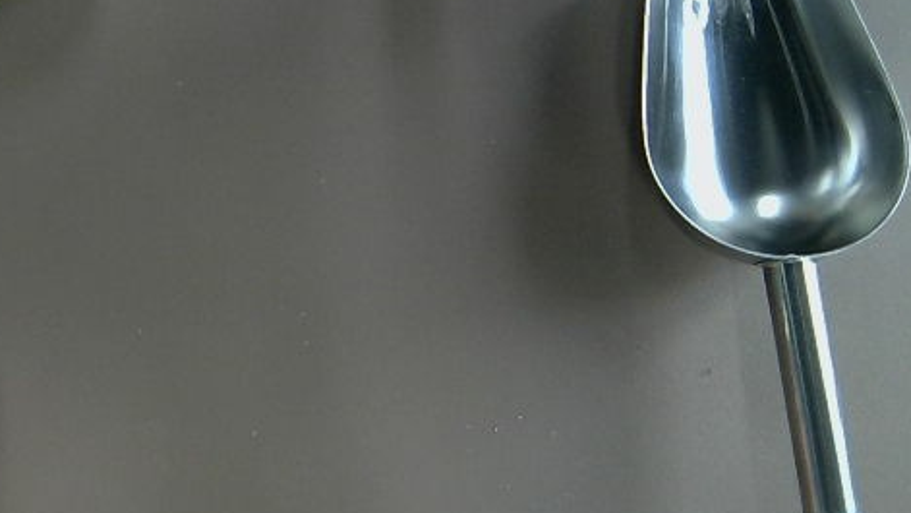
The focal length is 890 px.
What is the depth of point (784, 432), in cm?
36.9
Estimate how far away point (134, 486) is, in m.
0.383
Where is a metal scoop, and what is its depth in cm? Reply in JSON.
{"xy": [778, 150], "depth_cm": 35.0}
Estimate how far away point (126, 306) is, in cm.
39.0
